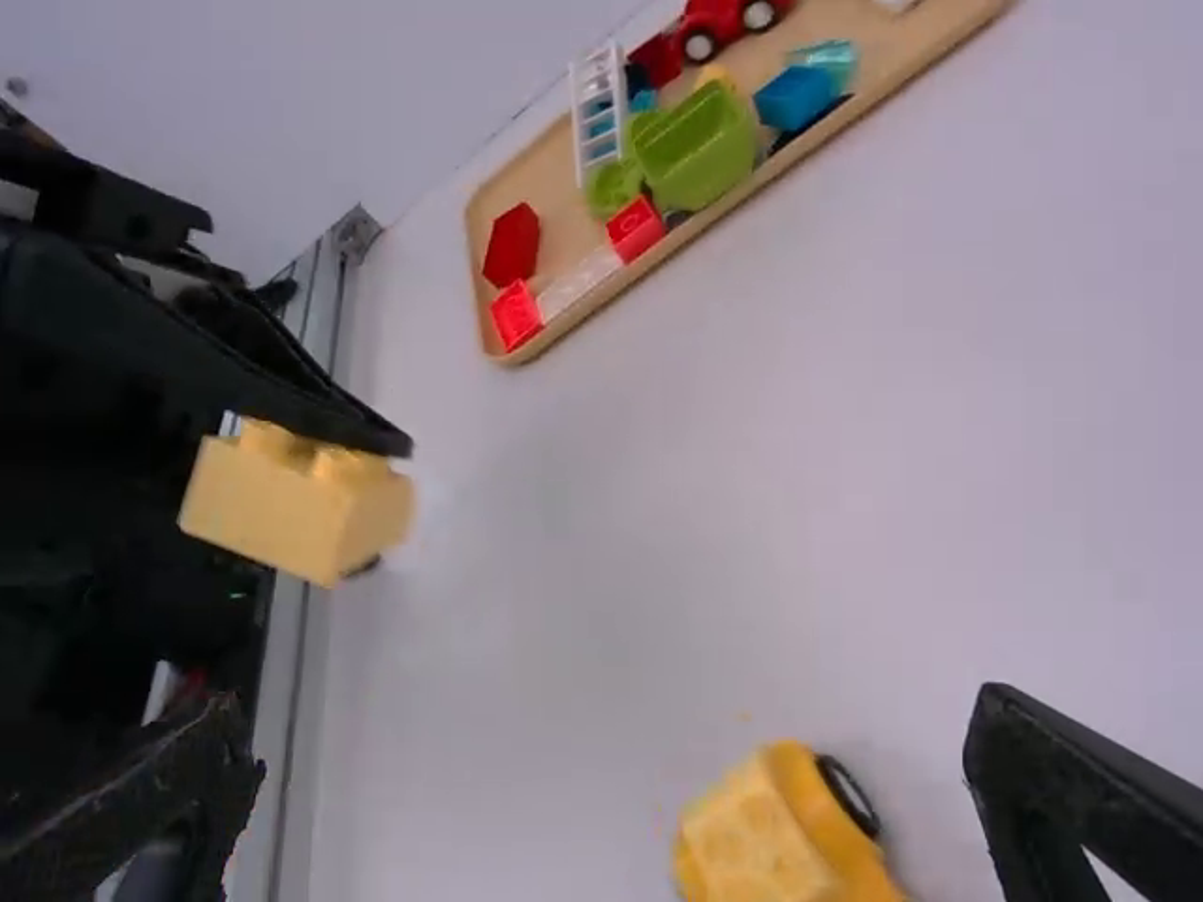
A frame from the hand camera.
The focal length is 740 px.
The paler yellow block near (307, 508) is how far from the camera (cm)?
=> approximately 13.8 centimetres
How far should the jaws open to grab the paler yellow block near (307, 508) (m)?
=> approximately 0.026 metres
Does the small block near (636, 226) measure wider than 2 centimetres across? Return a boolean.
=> true
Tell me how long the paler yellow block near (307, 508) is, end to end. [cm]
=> approximately 4.3 centimetres
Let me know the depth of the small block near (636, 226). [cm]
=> approximately 42.8 centimetres
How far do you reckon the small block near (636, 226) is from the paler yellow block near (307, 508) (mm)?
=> approximately 332 millimetres
